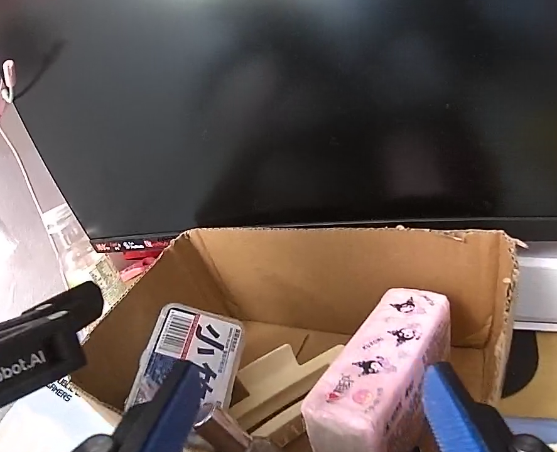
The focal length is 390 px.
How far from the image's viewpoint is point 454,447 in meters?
0.07

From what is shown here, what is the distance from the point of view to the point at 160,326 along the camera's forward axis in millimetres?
224

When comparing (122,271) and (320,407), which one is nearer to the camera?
(320,407)

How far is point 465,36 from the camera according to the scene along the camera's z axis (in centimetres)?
15.5

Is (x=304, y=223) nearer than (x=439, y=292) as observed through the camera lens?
No

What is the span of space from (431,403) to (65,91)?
316mm

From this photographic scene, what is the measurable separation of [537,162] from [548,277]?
0.09m

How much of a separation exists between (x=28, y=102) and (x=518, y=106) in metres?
0.37

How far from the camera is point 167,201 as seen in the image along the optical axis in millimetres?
299

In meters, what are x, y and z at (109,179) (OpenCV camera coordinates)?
(-0.144, -0.042, 0.307)

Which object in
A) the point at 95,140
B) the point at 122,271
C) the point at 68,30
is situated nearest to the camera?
the point at 68,30

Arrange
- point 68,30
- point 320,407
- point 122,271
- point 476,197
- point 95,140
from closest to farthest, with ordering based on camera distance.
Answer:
1. point 320,407
2. point 476,197
3. point 68,30
4. point 95,140
5. point 122,271

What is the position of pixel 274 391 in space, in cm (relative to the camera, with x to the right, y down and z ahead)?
(-0.4, 10.5, 23.2)

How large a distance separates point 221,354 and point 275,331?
110 mm

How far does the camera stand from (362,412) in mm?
141

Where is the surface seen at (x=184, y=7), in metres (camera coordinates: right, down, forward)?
(-0.056, -0.127, 0.195)

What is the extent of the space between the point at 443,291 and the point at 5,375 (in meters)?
0.23

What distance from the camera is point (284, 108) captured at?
217mm

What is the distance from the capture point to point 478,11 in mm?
144

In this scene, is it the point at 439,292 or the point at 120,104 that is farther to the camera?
the point at 120,104

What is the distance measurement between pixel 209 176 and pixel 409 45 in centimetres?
15.9

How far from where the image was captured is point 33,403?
0.33 m

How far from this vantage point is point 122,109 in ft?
0.84
